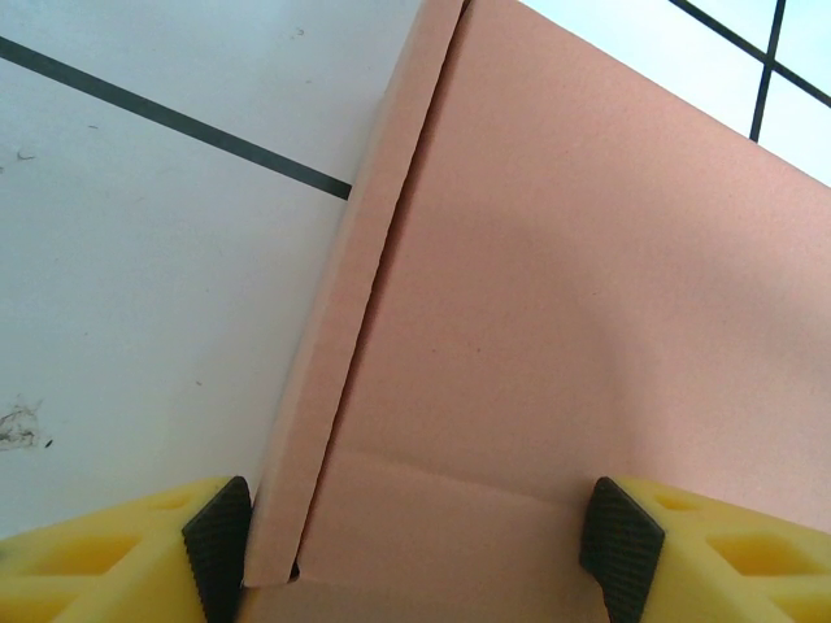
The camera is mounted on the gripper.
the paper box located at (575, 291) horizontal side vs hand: right
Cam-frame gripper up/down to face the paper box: up
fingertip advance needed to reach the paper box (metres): 0.01
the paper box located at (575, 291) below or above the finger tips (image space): above
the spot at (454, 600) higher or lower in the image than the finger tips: lower
